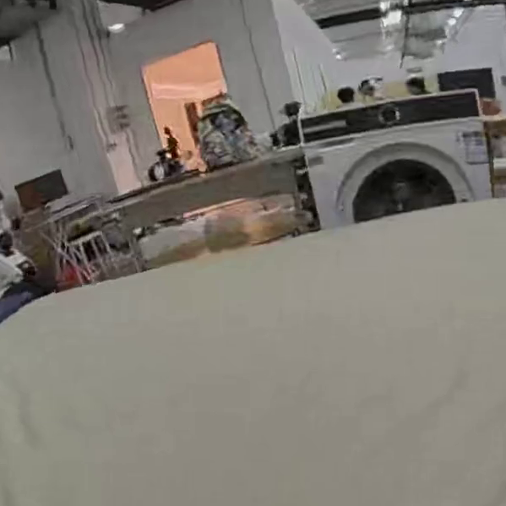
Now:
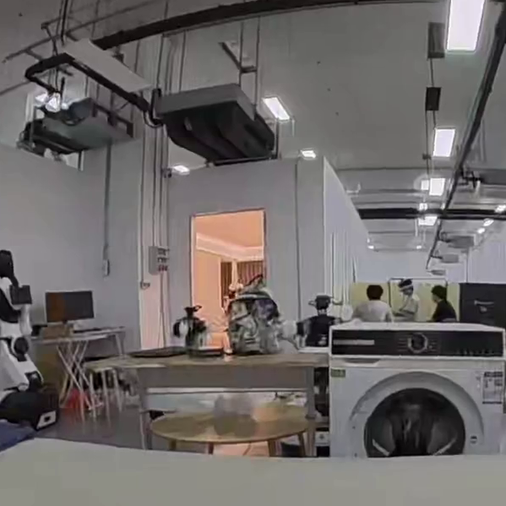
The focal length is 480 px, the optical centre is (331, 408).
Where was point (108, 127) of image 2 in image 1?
[30, 9]
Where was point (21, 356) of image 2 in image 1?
[8, 251]
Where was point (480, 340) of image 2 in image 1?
[454, 104]
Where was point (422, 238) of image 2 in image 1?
[391, 38]
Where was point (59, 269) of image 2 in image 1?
[21, 159]
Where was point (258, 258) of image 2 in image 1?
[220, 92]
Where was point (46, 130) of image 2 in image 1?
out of view
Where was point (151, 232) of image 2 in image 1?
[104, 94]
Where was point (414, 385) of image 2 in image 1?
[393, 158]
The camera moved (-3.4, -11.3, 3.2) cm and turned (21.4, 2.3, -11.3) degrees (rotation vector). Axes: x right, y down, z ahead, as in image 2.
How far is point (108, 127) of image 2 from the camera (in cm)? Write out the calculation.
Match in image 1: (30, 9)
Lens distortion: too large to triangulate
Depth ≈ 501.4 cm
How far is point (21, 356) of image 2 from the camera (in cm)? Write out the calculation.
Match in image 1: (8, 251)
Lens distortion: too large to triangulate
Depth ≈ 358.5 cm
